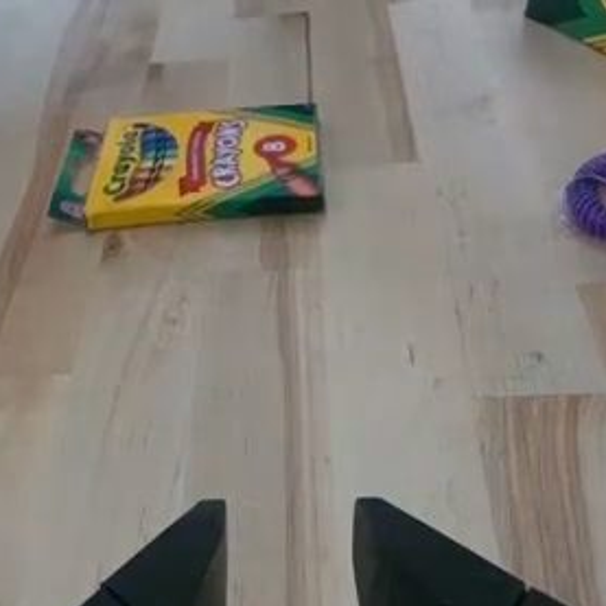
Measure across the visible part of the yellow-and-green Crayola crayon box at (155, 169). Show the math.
True span ≈ 11.4 cm
Edges: (59, 177), (318, 156)
Span in pixels = √((318 − 59)² + (177 − 156)²) = 260 px
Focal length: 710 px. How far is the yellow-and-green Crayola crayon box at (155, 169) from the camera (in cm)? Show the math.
Depth = focal length × true span / span in pixels = 710 × 11.4 / 260 = 31.1 cm
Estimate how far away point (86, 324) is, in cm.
26.2
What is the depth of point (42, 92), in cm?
37.9
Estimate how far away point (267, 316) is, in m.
0.25
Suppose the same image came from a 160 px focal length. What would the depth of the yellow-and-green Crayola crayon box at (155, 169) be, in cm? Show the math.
Depth = focal length × true span / span in pixels = 160 × 11.4 / 260 = 7.0 cm
